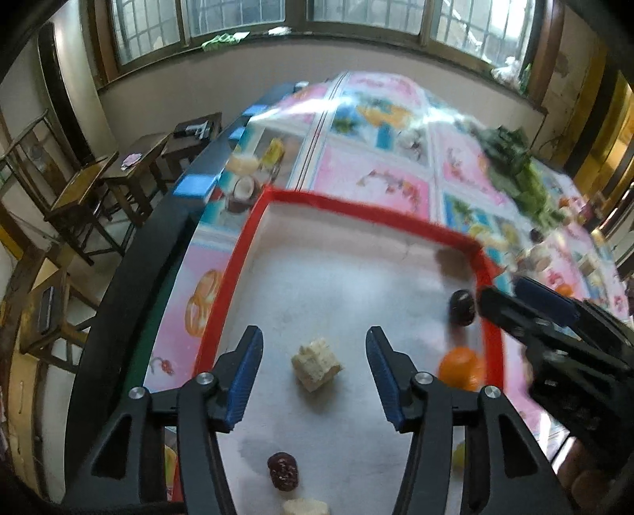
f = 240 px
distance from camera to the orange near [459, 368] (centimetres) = 12
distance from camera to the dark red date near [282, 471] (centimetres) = 10
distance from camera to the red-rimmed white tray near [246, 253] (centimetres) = 16
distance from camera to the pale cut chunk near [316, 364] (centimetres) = 12
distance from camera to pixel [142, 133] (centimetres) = 107
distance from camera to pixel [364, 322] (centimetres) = 16
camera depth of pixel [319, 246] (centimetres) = 19
